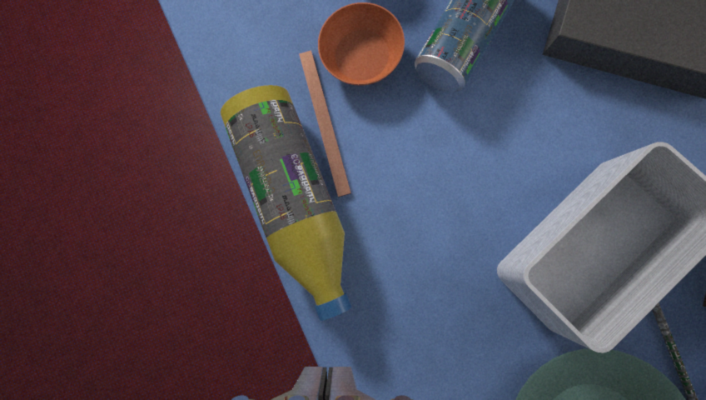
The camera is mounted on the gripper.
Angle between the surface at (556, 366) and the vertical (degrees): 64
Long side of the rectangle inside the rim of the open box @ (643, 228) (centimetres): 15.3
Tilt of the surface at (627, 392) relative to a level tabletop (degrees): 27
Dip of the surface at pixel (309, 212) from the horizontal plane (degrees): 26
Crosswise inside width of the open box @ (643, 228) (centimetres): 7.8
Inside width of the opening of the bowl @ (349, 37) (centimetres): 8.2
